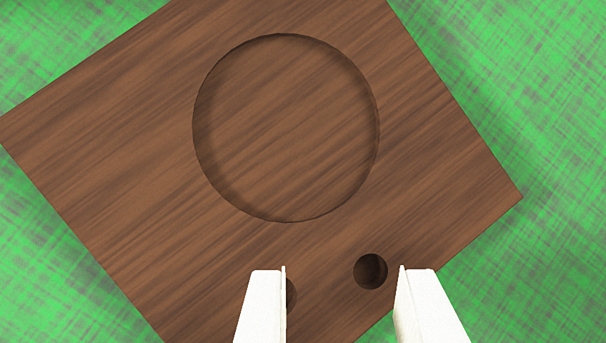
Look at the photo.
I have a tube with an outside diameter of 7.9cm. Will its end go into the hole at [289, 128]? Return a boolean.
False
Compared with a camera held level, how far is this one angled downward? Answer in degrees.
80 deg.
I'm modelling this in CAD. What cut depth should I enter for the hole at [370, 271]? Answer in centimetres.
0.8cm.
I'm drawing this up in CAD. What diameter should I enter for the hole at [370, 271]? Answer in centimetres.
1.0cm.
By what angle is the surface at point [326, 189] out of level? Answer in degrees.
0 deg.
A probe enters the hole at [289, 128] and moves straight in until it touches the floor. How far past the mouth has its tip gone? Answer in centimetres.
0.3cm.
